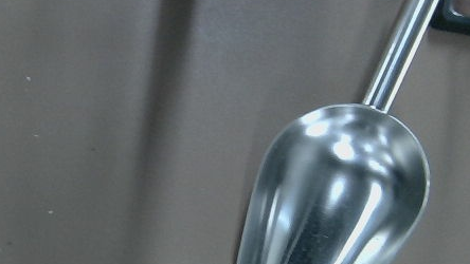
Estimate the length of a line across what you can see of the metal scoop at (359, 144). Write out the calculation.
Physical size: about 8.2 cm
Opposite edges: (311, 112), (428, 190)
Size in the image = sqrt((428 - 311)^2 + (190 - 112)^2) = 141 px
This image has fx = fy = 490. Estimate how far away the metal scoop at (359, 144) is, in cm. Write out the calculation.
Distance = focal length * physical size / size in the image = 490 * 8.2 / 141 = 28.5 cm
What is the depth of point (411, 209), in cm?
28.8
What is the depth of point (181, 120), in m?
0.330
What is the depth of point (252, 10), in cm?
33.5
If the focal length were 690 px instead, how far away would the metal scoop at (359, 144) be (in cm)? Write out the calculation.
Distance = focal length * physical size / size in the image = 690 * 8.2 / 141 = 40.1 cm
